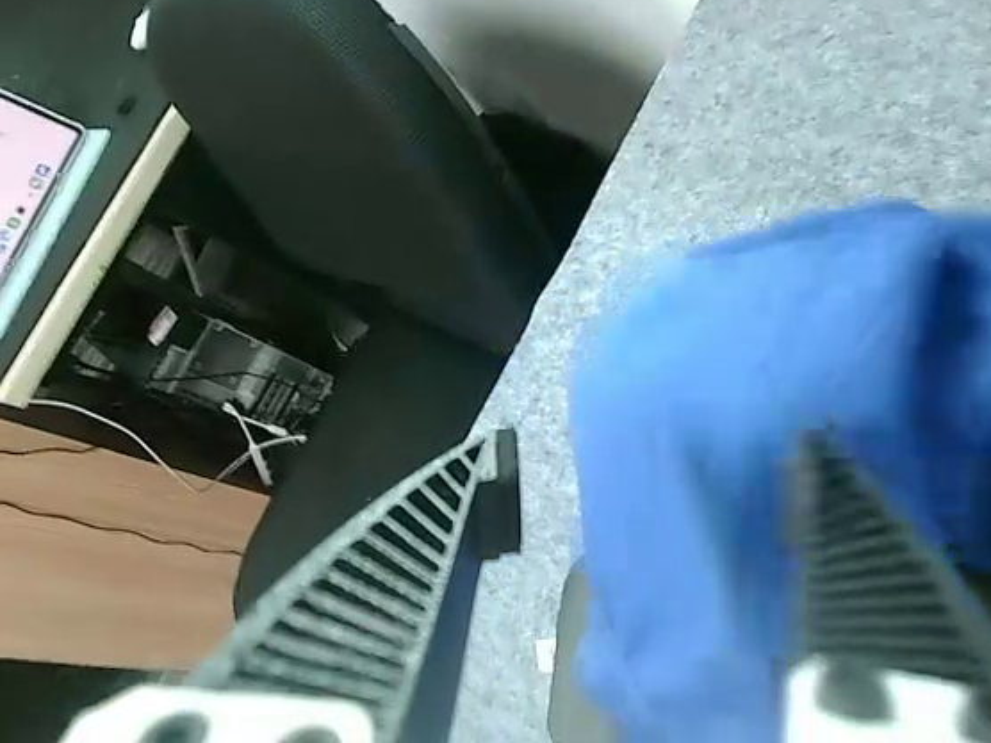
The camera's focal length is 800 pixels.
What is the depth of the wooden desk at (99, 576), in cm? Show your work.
Real span ≈ 28.1 cm
Opposite edges: (75, 663), (133, 461)
Span in the image = √((133 - 75)² + (663 - 461)²) = 210 px
Depth = focal length · real span / span in the image = 800 · 28.1 / 210 = 107.0 cm
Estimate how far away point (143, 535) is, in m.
1.05
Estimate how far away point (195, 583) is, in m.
1.13
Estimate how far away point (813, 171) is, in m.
0.42
